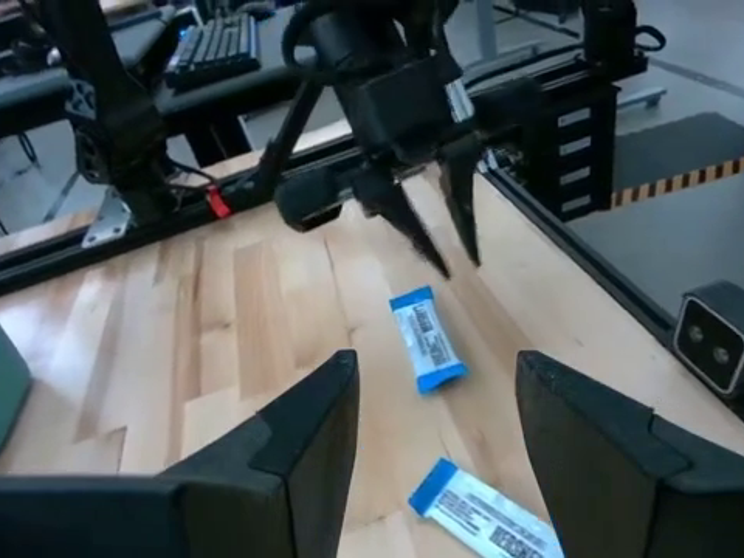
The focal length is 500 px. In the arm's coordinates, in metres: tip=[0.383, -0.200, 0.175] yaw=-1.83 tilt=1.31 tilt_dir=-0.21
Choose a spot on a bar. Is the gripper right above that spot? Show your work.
Bar: at (427, 341)
Where the gripper would land: below the image
Error right in the image ≈ -0.019 m
Error up in the image ≈ 0.184 m
Image right, in the arm's axes = (cos(yaw), sin(yaw)) = (cos(-1.83), sin(-1.83)) = (-0.256, -0.967)
Image up, in the arm's axes = (-sin(yaw), cos(yaw)) = (0.967, -0.256)
Move = error right × image right + error up × image up = -0.019 × (-0.256, -0.967) + 0.184 × (0.967, -0.256) = (0.183, -0.029) m
New position = tip + move = (0.383, -0.200) + (0.183, -0.029) = (0.566, -0.229) m
Distance to move = √(0.183² + (-0.029)²) = 0.185 m
Lined up (within 0.02 m)? 0.185 ≥ 0.02, so no
